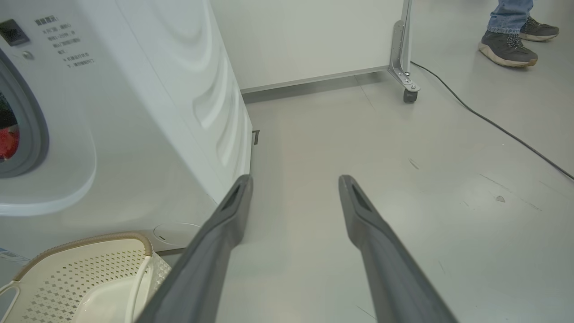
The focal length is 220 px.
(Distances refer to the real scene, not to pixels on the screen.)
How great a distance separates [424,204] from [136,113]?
56.6 cm

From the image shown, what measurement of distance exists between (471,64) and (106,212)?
4.259 feet

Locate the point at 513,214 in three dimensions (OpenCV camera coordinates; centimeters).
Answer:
(48.6, 8.1, 44.1)

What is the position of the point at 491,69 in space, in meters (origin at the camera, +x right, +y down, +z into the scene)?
(0.813, -0.418, 0.821)

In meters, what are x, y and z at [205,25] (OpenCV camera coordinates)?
(-0.171, -0.329, 0.474)

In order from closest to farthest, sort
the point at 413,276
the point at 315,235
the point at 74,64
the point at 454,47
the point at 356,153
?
1. the point at 413,276
2. the point at 74,64
3. the point at 315,235
4. the point at 356,153
5. the point at 454,47

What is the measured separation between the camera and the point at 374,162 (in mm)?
611

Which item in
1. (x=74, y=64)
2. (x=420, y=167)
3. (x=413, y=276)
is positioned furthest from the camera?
(x=420, y=167)

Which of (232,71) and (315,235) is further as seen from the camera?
(232,71)

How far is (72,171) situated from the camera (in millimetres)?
315

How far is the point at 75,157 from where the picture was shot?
11.74 inches

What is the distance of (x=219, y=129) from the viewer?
447mm

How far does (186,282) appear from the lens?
6.1 cm

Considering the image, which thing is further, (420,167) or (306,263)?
(420,167)

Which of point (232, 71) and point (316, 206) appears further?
point (232, 71)

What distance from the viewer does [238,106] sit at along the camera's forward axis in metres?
0.657

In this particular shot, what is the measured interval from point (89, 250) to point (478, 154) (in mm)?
921

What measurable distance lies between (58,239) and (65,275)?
3.06 inches

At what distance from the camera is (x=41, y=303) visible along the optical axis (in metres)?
0.388

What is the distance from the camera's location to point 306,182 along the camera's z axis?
0.603m

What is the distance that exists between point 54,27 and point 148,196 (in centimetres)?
23.1

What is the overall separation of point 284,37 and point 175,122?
2.043 feet

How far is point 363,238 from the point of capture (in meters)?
0.083
